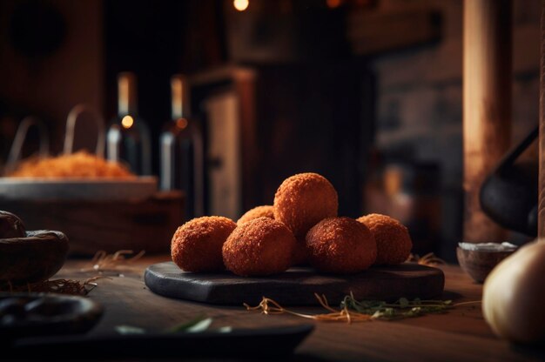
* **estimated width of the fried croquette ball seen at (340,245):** 5.2 centimetres
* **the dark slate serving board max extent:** 21.7 centimetres
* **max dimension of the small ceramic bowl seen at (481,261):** 4.7 centimetres
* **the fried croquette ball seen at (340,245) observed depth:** 77.2 centimetres
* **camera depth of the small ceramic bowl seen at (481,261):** 85.2 centimetres
